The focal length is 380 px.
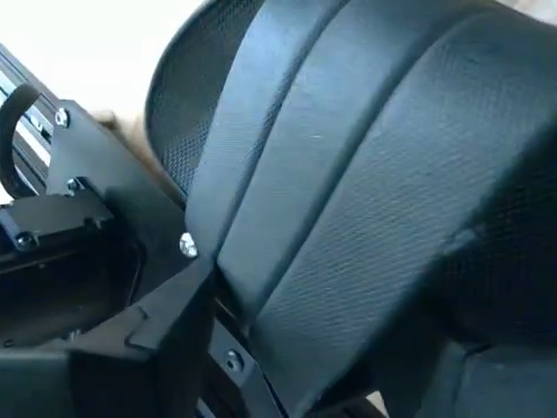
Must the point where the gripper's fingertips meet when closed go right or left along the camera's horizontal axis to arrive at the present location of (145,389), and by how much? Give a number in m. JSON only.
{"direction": "left", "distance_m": 0.023}

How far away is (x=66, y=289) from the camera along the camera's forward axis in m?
0.143

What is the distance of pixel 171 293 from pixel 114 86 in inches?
5.87

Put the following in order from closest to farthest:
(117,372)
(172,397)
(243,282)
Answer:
(117,372)
(172,397)
(243,282)

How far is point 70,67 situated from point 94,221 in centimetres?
11.1

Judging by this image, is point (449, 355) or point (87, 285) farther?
point (87, 285)

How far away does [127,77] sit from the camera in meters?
0.181

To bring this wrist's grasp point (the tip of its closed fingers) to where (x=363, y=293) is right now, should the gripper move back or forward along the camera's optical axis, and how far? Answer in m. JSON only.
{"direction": "back", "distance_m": 0.037}

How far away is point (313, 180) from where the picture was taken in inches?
2.94

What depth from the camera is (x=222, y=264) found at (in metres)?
0.094

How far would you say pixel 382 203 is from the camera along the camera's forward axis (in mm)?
68

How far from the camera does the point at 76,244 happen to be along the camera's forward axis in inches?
5.58

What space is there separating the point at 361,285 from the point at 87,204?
132mm

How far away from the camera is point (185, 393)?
0.240 feet

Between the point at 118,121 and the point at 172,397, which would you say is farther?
the point at 118,121

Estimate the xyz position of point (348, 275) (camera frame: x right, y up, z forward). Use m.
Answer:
(0.014, -0.013, 0.074)

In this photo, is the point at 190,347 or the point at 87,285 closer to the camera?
the point at 190,347

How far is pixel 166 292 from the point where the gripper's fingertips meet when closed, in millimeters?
42

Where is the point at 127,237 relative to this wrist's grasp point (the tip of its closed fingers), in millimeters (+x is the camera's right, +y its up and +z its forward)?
(-69, 8, 49)

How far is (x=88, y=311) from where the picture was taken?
153 millimetres

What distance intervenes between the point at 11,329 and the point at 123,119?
10.9cm

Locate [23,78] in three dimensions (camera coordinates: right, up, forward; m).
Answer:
(-0.169, 0.086, 0.238)

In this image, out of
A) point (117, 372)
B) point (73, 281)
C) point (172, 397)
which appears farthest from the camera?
point (73, 281)

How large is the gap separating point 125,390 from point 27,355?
1.7 cm

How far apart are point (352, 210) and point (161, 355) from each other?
0.137 feet

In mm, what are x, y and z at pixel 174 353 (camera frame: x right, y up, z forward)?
(-19, -26, 66)

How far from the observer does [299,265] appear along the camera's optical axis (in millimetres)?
79
